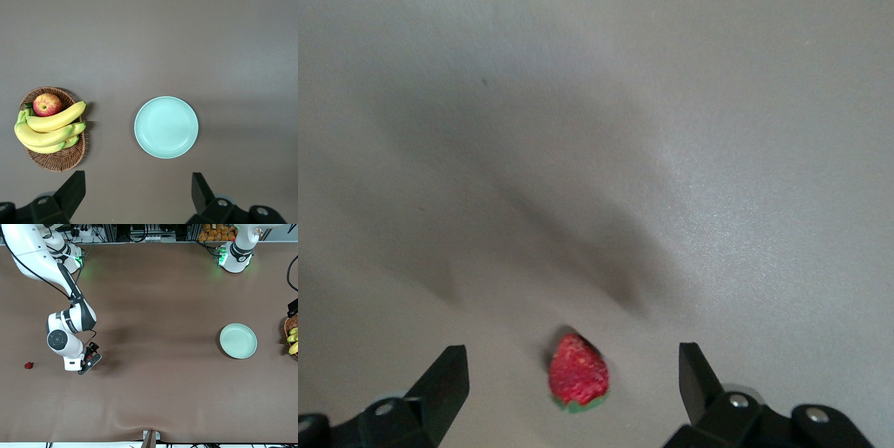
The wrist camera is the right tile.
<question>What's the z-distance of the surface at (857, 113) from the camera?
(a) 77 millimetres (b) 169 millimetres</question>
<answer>(b)</answer>
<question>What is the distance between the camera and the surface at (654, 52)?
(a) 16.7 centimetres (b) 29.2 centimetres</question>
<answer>(a)</answer>
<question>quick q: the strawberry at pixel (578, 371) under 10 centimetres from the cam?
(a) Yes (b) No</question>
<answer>(b)</answer>
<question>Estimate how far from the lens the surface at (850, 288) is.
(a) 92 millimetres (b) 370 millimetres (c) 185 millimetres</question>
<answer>(c)</answer>
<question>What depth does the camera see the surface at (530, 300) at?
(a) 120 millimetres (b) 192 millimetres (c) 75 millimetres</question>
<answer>(b)</answer>
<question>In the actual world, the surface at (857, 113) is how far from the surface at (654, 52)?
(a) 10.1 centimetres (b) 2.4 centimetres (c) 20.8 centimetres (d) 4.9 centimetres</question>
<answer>(a)</answer>
